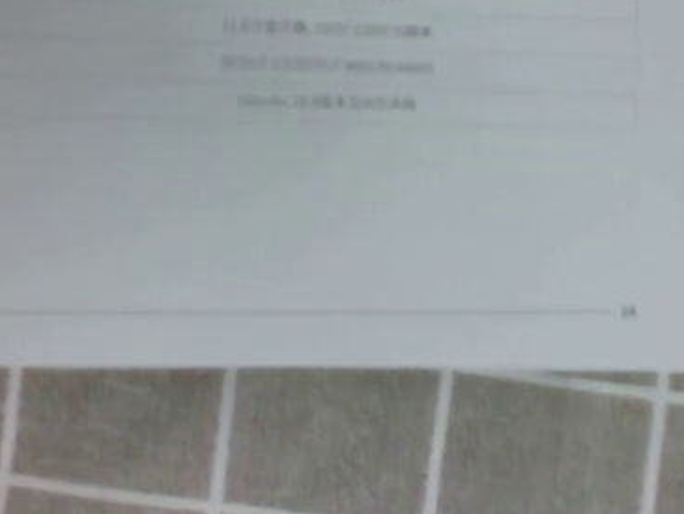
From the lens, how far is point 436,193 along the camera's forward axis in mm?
245

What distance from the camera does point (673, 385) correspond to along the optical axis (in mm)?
250

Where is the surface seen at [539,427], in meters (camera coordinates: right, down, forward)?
(0.044, 0.038, 0.253)

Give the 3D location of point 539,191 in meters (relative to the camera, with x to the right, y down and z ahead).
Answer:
(0.044, -0.015, 0.249)

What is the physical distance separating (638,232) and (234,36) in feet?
0.32

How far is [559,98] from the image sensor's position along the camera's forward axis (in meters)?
0.25

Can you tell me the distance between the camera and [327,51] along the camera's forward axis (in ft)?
0.78

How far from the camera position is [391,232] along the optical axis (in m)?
0.24

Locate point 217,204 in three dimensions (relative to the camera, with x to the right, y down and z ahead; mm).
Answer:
(-26, -11, 237)

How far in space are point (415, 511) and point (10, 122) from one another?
0.12 metres

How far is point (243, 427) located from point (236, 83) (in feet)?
0.25

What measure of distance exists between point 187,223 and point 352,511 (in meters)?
0.07

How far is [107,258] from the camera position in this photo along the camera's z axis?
238 mm

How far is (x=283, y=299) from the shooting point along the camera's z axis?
240 millimetres

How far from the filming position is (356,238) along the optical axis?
0.24 m

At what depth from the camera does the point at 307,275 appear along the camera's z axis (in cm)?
24.1

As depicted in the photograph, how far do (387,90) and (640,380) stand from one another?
0.282ft

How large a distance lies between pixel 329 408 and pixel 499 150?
0.07 metres
